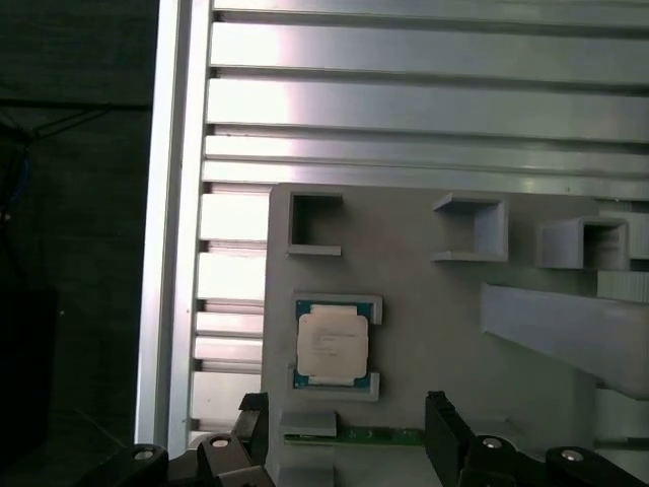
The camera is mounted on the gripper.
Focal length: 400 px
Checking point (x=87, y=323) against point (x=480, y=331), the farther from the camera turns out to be point (x=87, y=323).
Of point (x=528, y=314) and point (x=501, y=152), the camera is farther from point (x=501, y=152).
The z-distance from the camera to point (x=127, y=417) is 109.7 cm.
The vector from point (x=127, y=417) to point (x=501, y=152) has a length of 118.1 cm.
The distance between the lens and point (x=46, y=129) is 103.3 cm.
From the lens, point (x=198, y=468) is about 10.1 cm away.
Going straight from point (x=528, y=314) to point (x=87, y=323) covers 119.4 cm.
